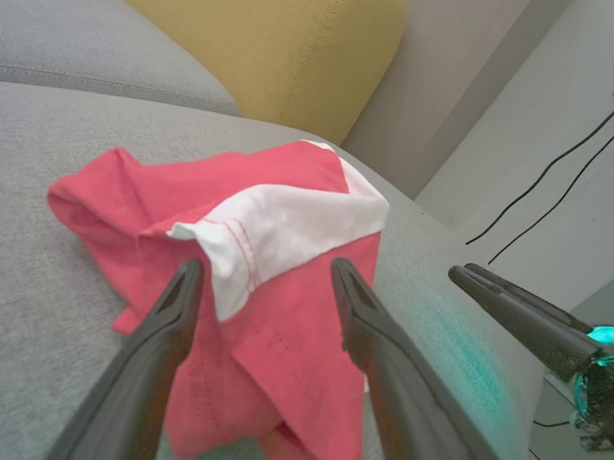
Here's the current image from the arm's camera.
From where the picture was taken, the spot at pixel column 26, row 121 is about 19.5 cm away.
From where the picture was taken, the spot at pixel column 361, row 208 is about 17.3 cm away.
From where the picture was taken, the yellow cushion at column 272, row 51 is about 63.1 cm away.
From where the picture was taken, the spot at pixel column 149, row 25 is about 74.0 cm away.
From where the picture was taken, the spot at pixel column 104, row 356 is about 11.2 cm away.
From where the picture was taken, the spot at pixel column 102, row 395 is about 5.5 cm away.
